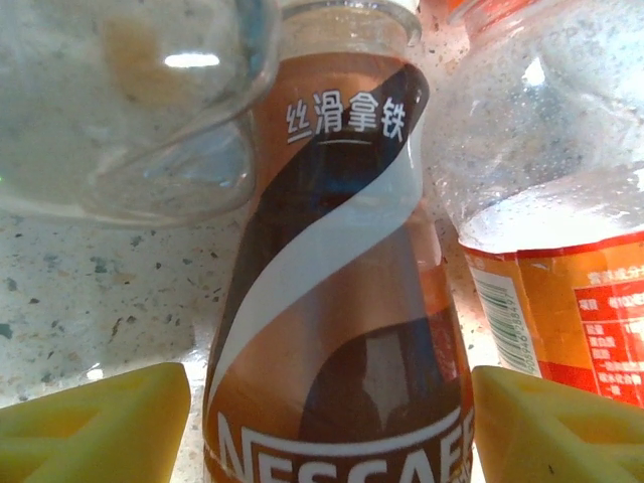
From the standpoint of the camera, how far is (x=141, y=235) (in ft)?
0.316

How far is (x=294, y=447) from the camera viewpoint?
0.197 feet

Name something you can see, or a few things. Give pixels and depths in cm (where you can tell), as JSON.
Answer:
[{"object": "brown coffee-label plastic bottle", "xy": [342, 302], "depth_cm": 6.2}, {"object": "clear bottle", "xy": [121, 111]}, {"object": "orange-label bottle", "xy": [553, 201]}]

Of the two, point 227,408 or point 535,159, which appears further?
point 535,159

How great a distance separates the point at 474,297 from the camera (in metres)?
0.126

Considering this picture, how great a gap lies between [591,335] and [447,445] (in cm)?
4.2

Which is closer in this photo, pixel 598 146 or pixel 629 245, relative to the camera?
pixel 629 245

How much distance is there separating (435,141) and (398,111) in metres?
0.046

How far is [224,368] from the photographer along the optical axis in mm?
69

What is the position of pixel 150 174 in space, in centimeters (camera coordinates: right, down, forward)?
(-4.1, -1.6, 9.4)

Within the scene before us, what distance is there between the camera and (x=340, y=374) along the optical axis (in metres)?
0.061

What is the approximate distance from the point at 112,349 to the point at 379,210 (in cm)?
8.0

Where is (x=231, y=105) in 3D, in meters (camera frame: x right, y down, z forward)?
(-0.022, -0.033, 0.095)

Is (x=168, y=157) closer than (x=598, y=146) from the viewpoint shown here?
Yes

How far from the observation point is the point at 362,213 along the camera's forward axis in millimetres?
65

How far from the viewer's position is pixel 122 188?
9.3 cm

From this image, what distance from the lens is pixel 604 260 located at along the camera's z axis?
76 millimetres

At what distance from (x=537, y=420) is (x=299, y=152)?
60 millimetres
